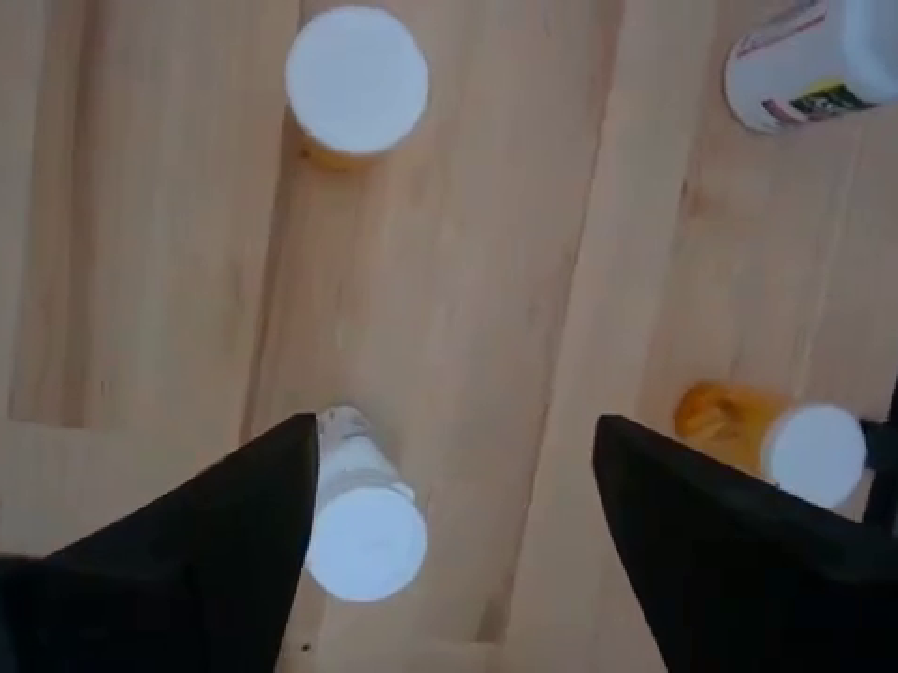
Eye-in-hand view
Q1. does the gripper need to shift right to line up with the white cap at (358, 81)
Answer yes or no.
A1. No.

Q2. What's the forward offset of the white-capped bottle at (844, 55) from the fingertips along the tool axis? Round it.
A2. 0.15 m more.

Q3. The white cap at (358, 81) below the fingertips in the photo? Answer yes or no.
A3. No.

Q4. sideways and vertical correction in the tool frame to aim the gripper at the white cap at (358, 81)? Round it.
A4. To center the white cap at (358, 81) on the tool axis, the gripper moves 0.03 m left and 0.07 m up.

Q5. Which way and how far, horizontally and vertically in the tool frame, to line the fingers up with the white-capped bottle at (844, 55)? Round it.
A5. It's 0.15 m right and 0.08 m up in the gripper's frame.

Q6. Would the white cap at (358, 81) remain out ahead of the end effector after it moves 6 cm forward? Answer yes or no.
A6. Yes.

